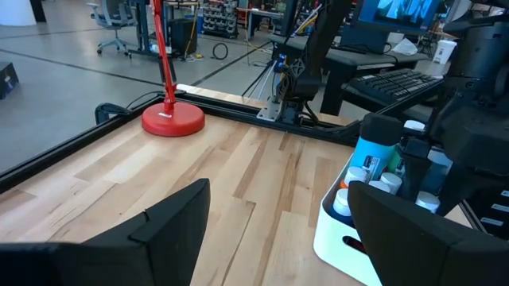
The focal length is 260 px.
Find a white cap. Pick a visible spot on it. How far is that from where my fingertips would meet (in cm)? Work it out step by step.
Where the fingertips would meet: pixel (280, 190), depth ~ 11.0 cm
White cap: pixel (390, 178), depth ~ 33.6 cm
Forward = object depth - fingertip depth = 33.6 - 11.0 = 22.6 cm
Right of the fingertips ~ 16.5 cm
Down from the fingertips ~ 2.4 cm
Total distance = sqrt(forward**2 + right**2 + down**2) = sqrt(22.6**2 + 16.5**2 + 2.4**2) = 28.1 cm
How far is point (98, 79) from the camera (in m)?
3.06
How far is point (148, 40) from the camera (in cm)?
398.6
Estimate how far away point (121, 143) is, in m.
0.53
